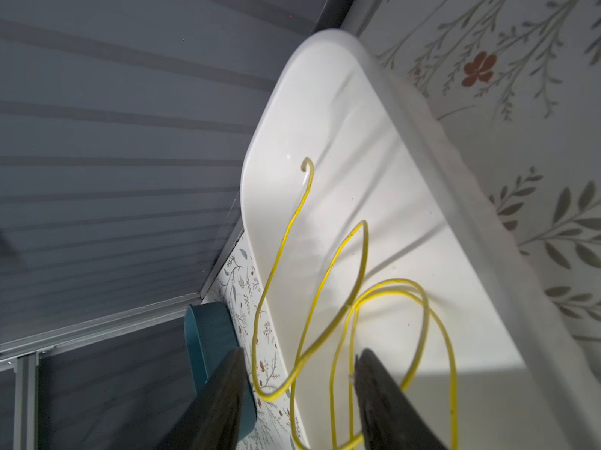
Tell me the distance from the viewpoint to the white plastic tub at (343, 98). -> 168mm
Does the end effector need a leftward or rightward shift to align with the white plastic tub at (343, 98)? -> right
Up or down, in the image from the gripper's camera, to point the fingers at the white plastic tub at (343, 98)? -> up
